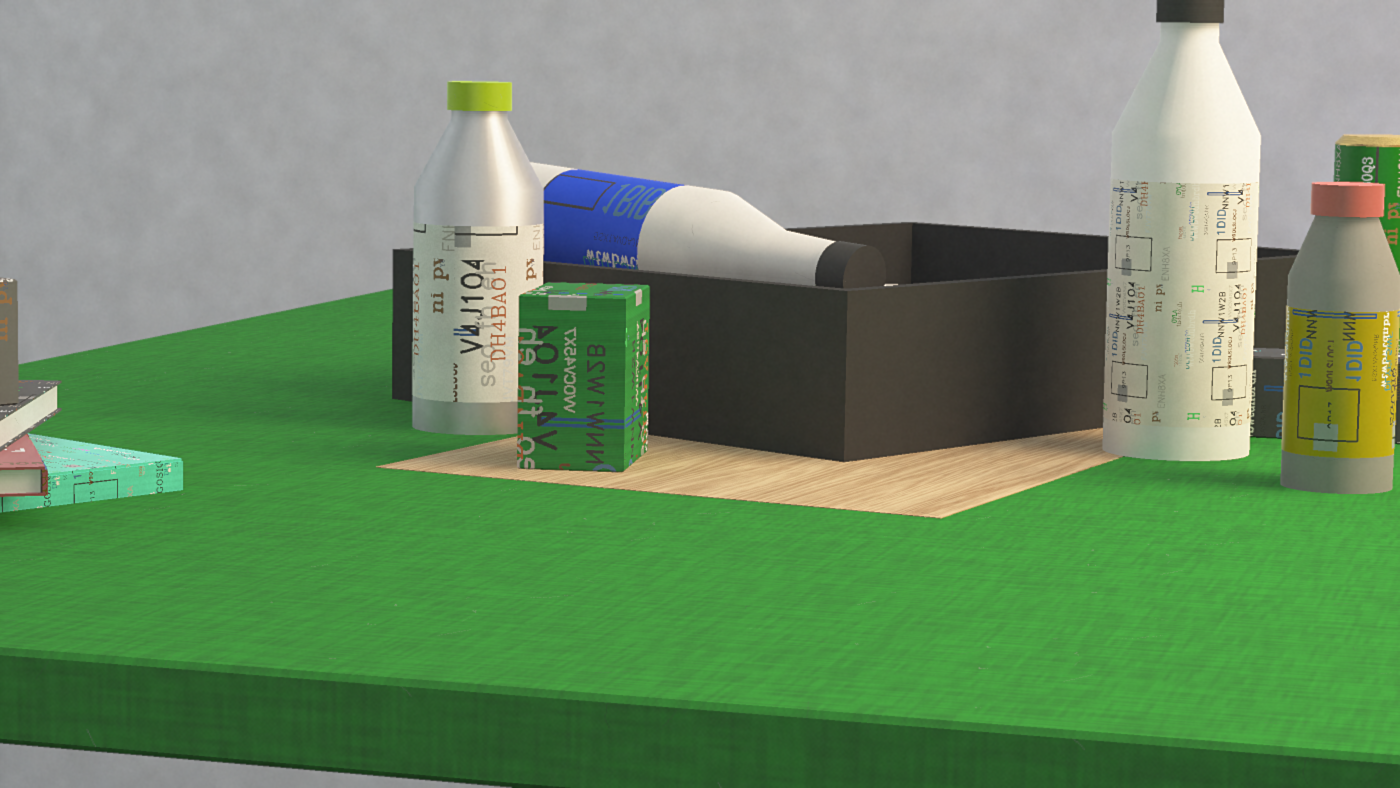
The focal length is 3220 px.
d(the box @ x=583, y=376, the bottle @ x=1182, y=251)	27 cm.
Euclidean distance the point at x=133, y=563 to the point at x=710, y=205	46 cm.
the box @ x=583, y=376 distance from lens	136 cm.
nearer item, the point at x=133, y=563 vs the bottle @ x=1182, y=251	The point at x=133, y=563.
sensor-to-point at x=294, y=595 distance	107 cm.
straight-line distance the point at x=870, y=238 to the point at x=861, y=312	45 cm.
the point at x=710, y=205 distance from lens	151 cm.
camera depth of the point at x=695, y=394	146 cm.
